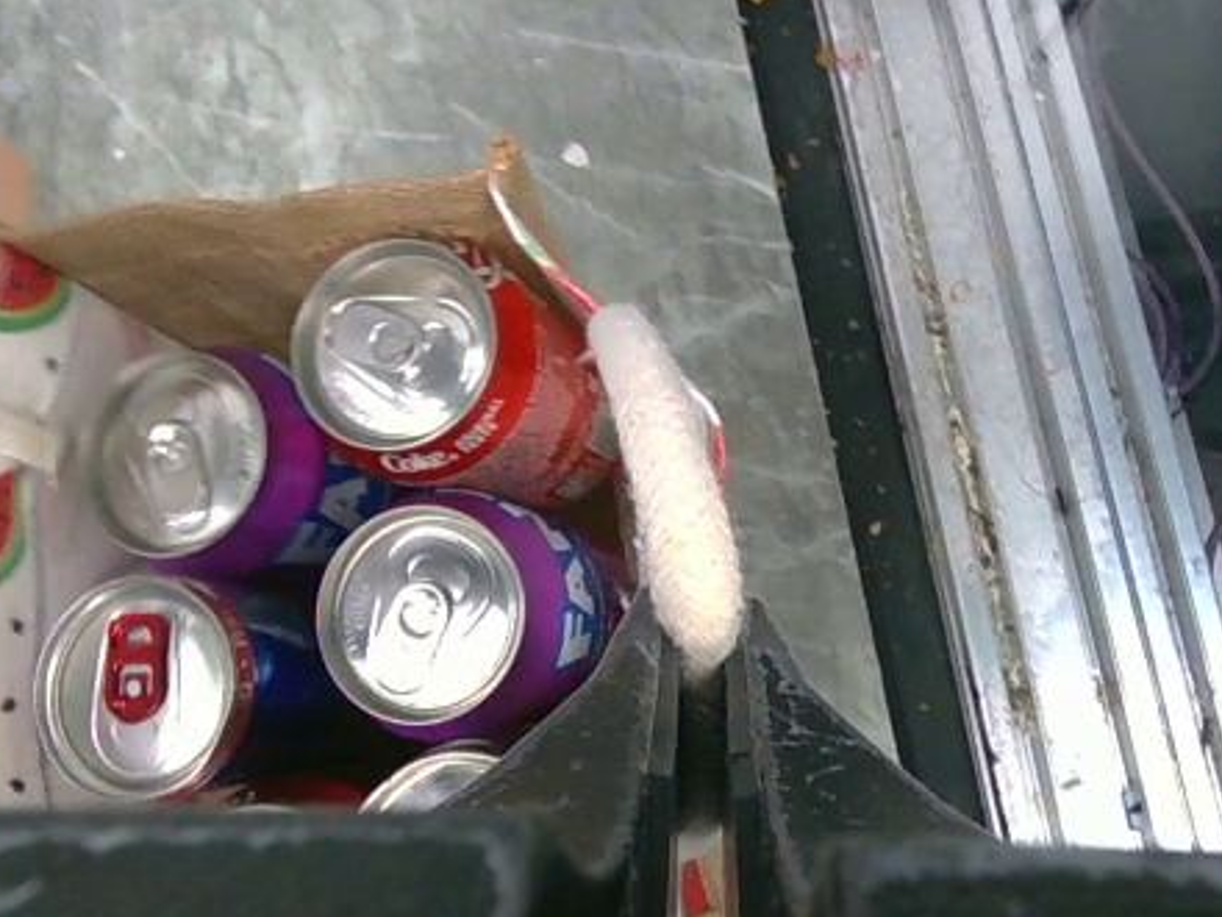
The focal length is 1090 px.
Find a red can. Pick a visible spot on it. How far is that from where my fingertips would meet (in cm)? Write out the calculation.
Where the fingertips would meet: at (731, 625), depth ≈ 14.9 cm
Red can: at (431, 362), depth ≈ 26.1 cm
Forward = object depth - fingertip depth = 26.1 - 14.9 = 11.2 cm
Right of the fingertips ≈ -7.1 cm
Down from the fingertips ≈ -4.9 cm
Total distance = √(forward² + right² + down²) = √(11.2² + (-7.1)² + (-4.9)²) = 14.1 cm
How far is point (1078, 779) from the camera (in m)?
0.367
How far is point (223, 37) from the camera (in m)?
0.432
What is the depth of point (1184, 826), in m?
0.362
